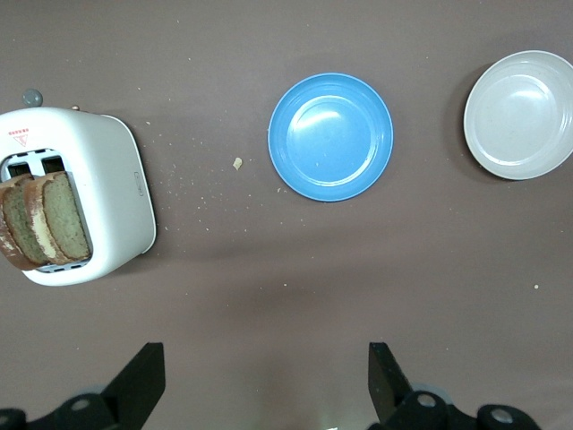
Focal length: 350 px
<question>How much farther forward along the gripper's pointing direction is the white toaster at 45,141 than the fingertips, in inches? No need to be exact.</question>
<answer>10</answer>
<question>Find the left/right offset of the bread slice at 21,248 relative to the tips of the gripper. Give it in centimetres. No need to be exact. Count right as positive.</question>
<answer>-29</answer>
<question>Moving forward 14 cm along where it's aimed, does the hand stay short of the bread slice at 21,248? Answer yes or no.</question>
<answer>Yes</answer>
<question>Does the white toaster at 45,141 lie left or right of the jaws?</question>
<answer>left</answer>
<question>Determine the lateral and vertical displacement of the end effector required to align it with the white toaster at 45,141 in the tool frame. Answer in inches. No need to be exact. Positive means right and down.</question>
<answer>-11, -5</answer>
